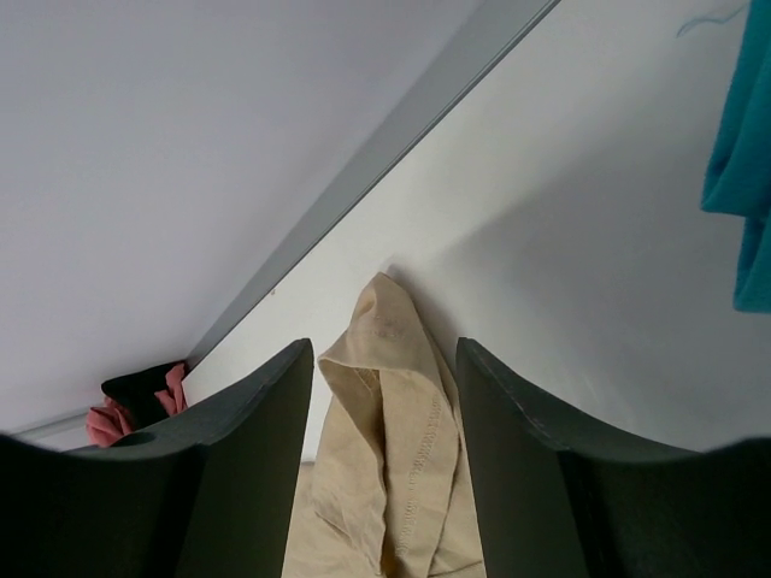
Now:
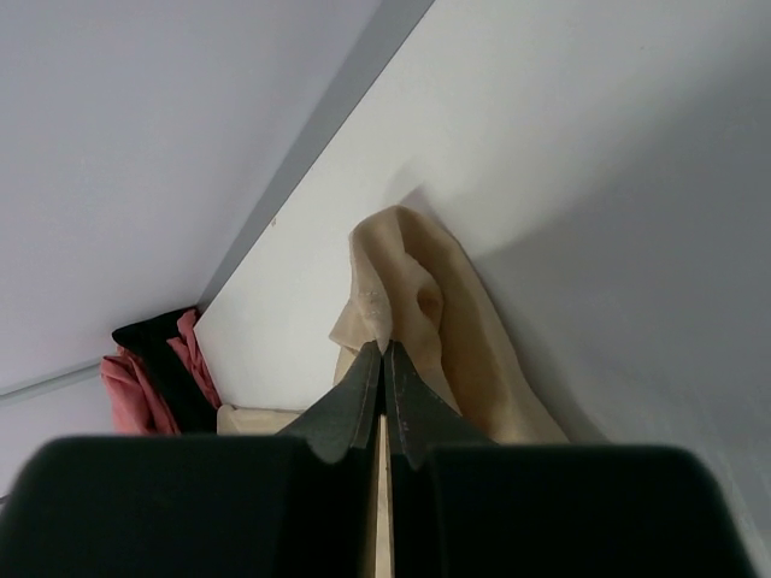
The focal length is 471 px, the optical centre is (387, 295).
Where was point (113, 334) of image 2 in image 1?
[103, 385]
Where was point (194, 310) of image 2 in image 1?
[183, 364]
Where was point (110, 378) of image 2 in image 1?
[94, 429]
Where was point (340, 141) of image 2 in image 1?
[337, 231]
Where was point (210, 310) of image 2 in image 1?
[201, 364]
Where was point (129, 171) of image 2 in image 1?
[156, 245]
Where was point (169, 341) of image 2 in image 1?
[156, 394]
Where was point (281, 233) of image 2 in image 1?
[280, 299]
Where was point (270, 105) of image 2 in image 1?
[280, 196]
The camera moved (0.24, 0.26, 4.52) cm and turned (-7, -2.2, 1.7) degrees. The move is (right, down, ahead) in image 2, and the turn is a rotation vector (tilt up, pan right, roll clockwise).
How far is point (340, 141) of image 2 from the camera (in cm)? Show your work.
Same point in image 1: (337, 231)
Lens distortion: small
Without the rotation = (337, 231) rotated by (7, 2.2, -1.7) degrees = (351, 173)
Disparity in y = 173 - 141 = 32 px
Pixels from centre = 173 - 295 = -122 px
Depth = (focal length * move down - pixels from centre * move ahead) / disparity = (471 * 0.26 - (-122) * 4.52) / 32 = (122.46 - (-551.44)) / 32 = 673.9 / 32 = 21.1 cm
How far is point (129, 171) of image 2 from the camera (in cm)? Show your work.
Same point in image 1: (156, 245)
Lens distortion: small
Without the rotation = (156, 245) rotated by (7, 2.2, -1.7) degrees = (172, 194)
Disparity in x = 172 - 129 = 43 px
Pixels from centre = 172 - 387 = -215 px
Depth = (focal length * move right - pixels from centre * move ahead) / disparity = (471 * 0.24 - (-215) * 4.52) / 43 = (113.04 - (-971.8)) / 43 = 1084.84 / 43 = 25.2 cm
